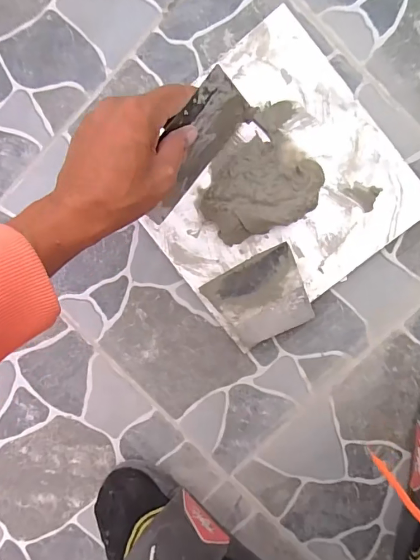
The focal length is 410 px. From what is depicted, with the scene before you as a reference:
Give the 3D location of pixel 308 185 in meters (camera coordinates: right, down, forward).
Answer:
(0.098, -0.095, 0.411)

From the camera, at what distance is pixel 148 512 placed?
42.9cm

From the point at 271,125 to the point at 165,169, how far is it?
0.17m

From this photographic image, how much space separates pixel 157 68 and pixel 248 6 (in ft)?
0.35

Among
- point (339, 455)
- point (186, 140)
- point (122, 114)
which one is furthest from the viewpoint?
point (339, 455)

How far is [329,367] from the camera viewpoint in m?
0.45

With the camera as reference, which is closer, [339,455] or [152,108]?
[152,108]

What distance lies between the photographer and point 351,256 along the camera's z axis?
425mm

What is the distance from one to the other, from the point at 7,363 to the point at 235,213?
305mm

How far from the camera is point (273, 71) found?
409 millimetres

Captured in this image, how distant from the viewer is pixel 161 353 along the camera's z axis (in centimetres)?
45.8

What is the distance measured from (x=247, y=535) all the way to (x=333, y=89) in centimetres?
49.6

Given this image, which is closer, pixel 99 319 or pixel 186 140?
pixel 186 140

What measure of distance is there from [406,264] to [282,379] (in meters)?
0.18

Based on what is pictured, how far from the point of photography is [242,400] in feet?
1.50

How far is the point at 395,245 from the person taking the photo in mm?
427

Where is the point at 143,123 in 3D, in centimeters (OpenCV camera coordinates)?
(-4.5, -10.6, 27.7)

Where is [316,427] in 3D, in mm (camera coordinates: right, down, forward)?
(119, 164, 455)

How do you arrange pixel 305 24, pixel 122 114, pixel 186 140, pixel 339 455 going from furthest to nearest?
1. pixel 339 455
2. pixel 305 24
3. pixel 186 140
4. pixel 122 114

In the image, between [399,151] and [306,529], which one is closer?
[399,151]

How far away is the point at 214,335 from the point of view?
45.2cm

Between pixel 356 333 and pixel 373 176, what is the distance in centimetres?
16.4

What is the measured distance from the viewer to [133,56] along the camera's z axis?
1.391 feet
